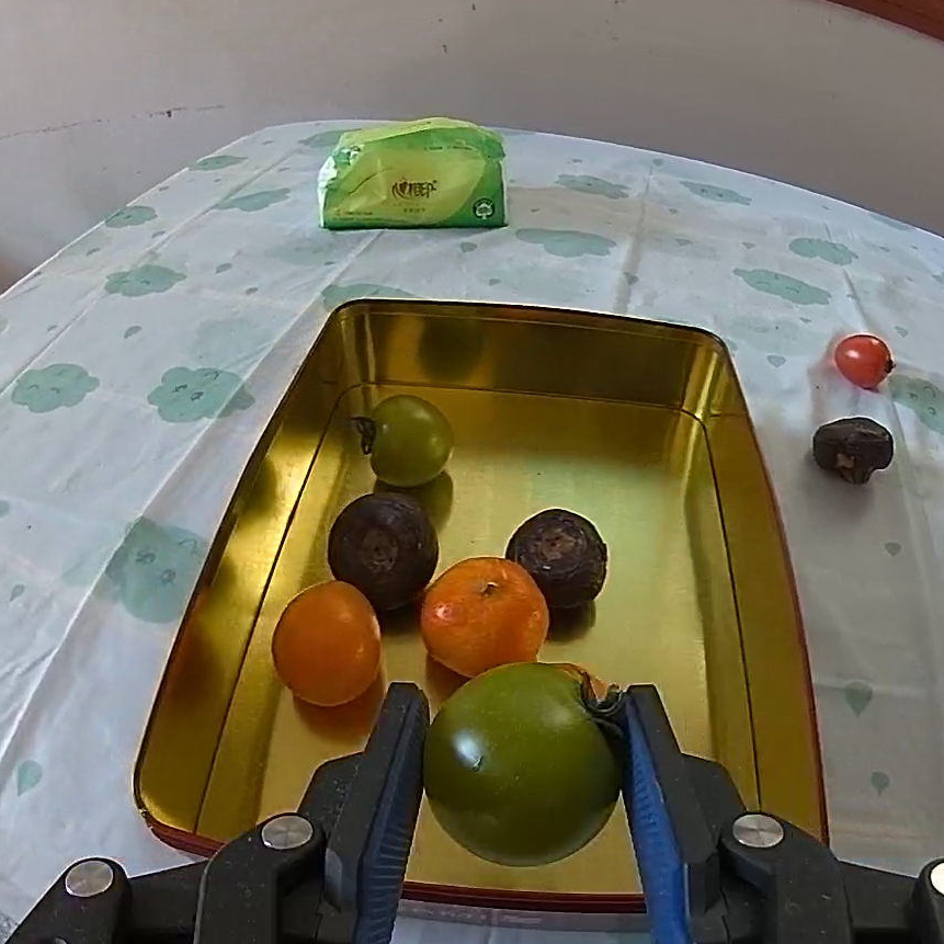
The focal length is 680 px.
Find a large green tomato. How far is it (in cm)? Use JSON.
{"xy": [519, 769], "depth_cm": 10.1}
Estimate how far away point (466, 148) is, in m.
0.42
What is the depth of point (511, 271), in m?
0.41
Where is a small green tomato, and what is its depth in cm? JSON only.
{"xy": [409, 440], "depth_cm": 26.0}
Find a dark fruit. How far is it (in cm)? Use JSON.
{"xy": [853, 451], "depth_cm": 28.6}
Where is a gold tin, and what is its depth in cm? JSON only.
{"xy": [760, 489], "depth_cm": 22.8}
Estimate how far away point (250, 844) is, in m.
0.07
